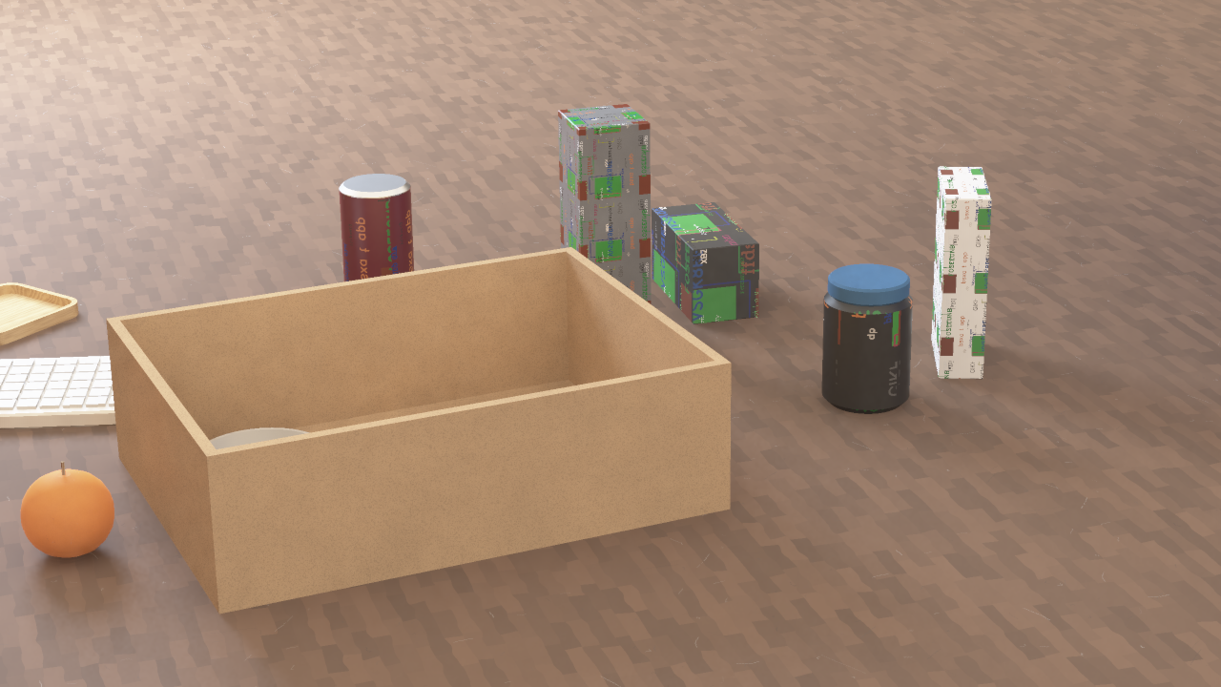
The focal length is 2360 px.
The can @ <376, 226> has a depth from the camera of 217 cm.
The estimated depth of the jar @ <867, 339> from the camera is 194 cm.
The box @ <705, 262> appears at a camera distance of 216 cm.
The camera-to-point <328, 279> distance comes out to 231 cm.
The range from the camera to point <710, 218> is 224 cm.
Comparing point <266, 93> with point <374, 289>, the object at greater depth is point <266, 93>.
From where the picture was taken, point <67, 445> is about 193 cm away.
